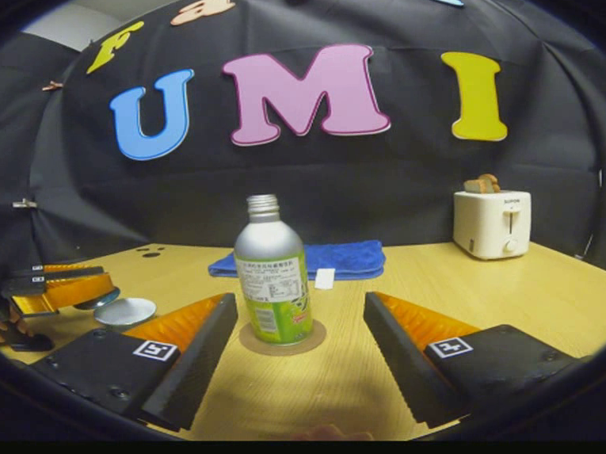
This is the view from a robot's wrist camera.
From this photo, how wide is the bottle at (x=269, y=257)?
About 6.0 cm.

